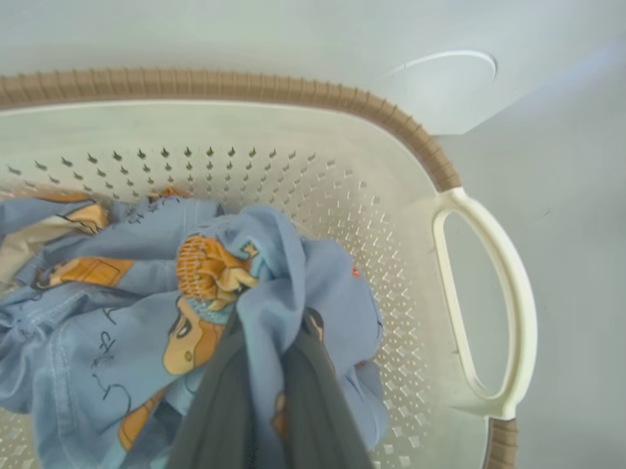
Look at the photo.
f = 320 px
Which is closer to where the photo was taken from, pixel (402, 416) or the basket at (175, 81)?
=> basket at (175, 81)
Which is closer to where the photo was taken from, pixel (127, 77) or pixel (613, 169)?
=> pixel (127, 77)
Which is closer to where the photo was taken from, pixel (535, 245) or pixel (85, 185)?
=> pixel (85, 185)
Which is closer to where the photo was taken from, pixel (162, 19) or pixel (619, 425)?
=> pixel (162, 19)
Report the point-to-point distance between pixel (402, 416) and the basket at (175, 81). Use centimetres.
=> 21.2
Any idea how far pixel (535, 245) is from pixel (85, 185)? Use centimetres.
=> 40.6
